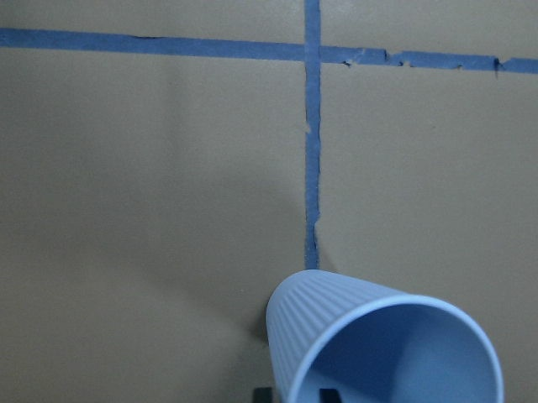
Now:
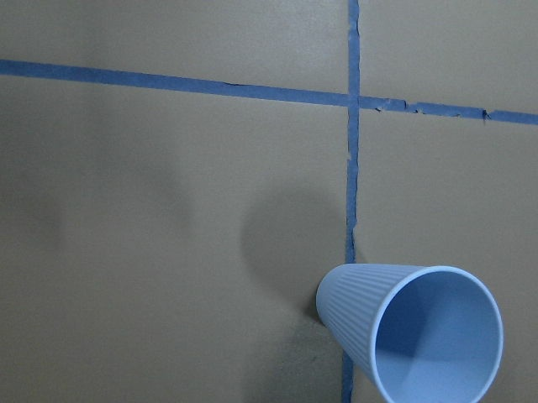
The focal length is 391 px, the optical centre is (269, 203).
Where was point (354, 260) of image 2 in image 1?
[317, 265]
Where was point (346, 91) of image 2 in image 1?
[302, 41]
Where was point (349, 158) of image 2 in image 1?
[307, 130]
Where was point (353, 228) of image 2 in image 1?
[315, 224]
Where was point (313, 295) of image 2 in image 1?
[263, 311]
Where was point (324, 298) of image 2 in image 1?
[269, 319]
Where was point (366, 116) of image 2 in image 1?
[331, 73]
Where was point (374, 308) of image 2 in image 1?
[299, 359]
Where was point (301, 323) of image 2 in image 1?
[248, 347]
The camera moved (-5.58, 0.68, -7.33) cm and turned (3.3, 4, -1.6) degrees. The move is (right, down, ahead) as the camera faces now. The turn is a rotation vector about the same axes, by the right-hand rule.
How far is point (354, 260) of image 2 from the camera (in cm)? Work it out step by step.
Same point in image 1: (317, 265)
Lens distortion: small
Corrected for the turn = (317, 265) rotated by (-3.3, -4, 1.6) degrees = (288, 289)
Parallax in x = 288 − 354 = -66 px
Pixels from centre = 288 − 269 = 19 px
Depth = (focal length × move right − pixels from centre × move ahead) / parallax = (391 × (-5.58) − 19 × (-7.33)) / (-66) = (-2181.78 − (-139.27)) / (-66) = -2042.51 / (-66) = 30.9 cm
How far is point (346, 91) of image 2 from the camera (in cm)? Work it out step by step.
Same point in image 1: (302, 41)
Lens distortion: small
Corrected for the turn = (302, 41) rotated by (-3.3, -4, 1.6) degrees = (278, 68)
Parallax in x = 278 − 346 = -68 px
Pixels from centre = 278 − 269 = 9 px
Depth = (focal length × move right − pixels from centre × move ahead) / parallax = (391 × (-5.58) − 9 × (-7.33)) / (-68) = (-2181.78 − (-65.97)) / (-68) = -2115.81 / (-68) = 31.1 cm
